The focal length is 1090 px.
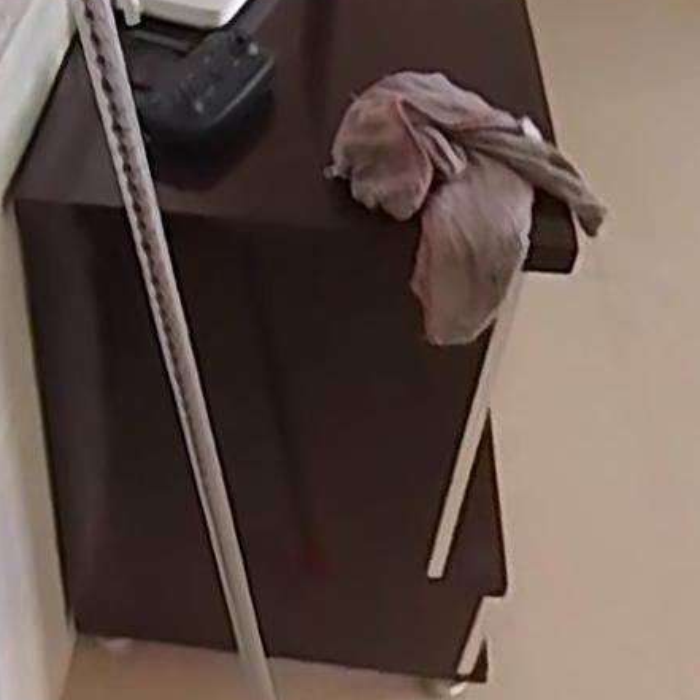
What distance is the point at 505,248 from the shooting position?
84.1 centimetres

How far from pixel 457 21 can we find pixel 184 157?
0.428 metres

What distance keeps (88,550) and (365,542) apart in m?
0.370

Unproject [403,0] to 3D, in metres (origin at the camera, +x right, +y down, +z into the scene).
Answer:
(0.061, -0.390, 1.204)

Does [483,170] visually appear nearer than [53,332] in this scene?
Yes

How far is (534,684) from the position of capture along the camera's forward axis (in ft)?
4.973

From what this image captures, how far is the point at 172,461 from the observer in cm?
134.3

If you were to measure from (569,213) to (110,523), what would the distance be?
0.755 meters

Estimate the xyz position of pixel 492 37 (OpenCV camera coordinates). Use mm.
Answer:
(158, -349, 1218)

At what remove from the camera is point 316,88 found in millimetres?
1259

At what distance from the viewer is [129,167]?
667mm

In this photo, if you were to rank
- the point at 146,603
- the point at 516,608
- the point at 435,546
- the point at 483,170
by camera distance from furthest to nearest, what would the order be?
the point at 516,608
the point at 146,603
the point at 435,546
the point at 483,170

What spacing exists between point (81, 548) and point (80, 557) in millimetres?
12

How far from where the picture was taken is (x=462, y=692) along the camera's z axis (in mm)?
1490

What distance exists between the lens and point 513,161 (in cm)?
89.7

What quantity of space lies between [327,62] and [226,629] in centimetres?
70.8

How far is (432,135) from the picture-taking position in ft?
2.870

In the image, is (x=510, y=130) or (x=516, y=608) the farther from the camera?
(x=516, y=608)

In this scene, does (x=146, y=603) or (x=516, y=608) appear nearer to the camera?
(x=146, y=603)

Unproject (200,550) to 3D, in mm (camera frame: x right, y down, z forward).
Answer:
(-188, 246, 1385)

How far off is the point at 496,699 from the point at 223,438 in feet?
1.804

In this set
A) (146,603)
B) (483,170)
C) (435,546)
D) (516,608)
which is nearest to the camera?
(483,170)

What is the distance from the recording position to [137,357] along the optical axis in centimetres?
126.7
